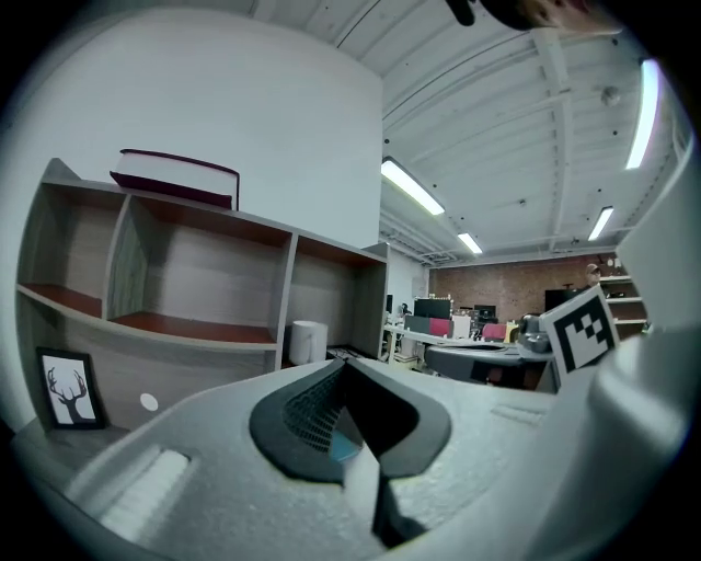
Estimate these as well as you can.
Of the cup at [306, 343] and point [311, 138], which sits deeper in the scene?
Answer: Point [311, 138].
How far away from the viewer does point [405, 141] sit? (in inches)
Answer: 59.5 in.
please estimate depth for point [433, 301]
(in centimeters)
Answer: 234.6 cm.
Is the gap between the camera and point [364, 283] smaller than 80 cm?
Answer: Yes.
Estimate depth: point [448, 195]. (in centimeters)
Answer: 225.9 cm.
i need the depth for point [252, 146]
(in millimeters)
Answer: 347 mm.
